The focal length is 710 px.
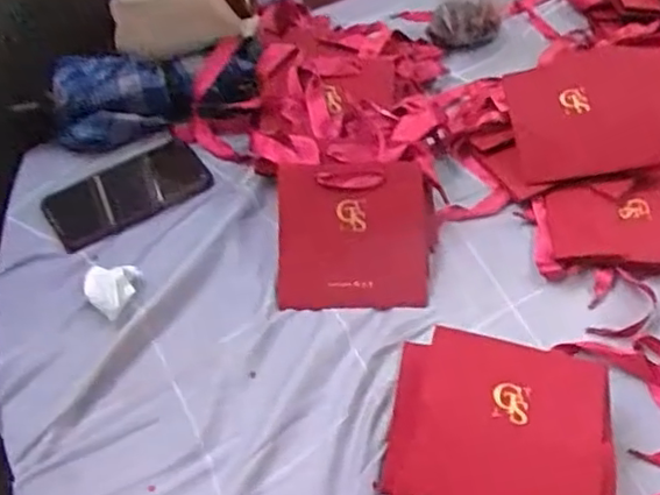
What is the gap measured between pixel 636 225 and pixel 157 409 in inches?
19.65

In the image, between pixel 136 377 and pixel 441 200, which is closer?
pixel 136 377

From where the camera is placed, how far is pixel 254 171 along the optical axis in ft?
2.47

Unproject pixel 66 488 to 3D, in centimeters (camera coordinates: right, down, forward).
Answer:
(-20.9, 19.1, 57.0)

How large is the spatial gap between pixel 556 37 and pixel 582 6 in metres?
0.09

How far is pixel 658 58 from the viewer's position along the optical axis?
83.3 centimetres

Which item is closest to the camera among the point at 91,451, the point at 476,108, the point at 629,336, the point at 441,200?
the point at 91,451

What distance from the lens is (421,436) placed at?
555 mm

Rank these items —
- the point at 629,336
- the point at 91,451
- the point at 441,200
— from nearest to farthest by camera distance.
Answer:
the point at 91,451 < the point at 629,336 < the point at 441,200

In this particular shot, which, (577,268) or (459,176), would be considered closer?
(577,268)

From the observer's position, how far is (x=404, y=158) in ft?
2.28

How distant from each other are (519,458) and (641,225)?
0.32 metres

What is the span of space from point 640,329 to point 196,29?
1.830ft

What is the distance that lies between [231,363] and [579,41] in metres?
0.59

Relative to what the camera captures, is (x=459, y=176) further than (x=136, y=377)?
Yes

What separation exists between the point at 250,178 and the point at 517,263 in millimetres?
287

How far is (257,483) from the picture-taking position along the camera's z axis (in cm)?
57.7

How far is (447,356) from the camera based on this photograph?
58.0 cm

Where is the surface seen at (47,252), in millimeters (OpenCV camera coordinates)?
(-278, 5, 704)

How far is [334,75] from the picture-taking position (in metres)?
0.77

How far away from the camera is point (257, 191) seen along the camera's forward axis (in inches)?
29.29

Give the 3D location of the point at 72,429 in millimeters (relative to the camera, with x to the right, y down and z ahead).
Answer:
(-213, 150, 594)

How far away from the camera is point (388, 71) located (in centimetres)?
78.6
